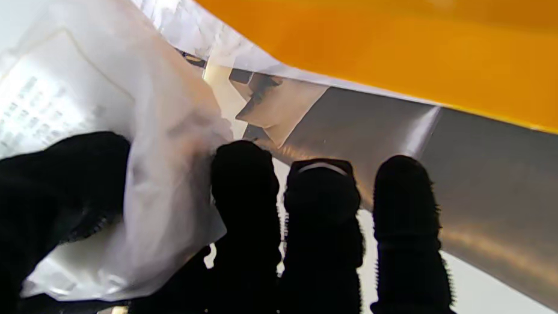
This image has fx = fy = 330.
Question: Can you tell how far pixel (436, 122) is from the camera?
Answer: Close to 0.498 m.

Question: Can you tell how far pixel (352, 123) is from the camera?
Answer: Close to 0.587 m.

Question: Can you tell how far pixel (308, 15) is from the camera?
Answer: Close to 0.221 m.

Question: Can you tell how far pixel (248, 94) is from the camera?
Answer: Close to 0.799 m.

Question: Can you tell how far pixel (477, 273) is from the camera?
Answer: Close to 0.415 m.

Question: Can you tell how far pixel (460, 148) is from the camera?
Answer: Close to 0.466 m.

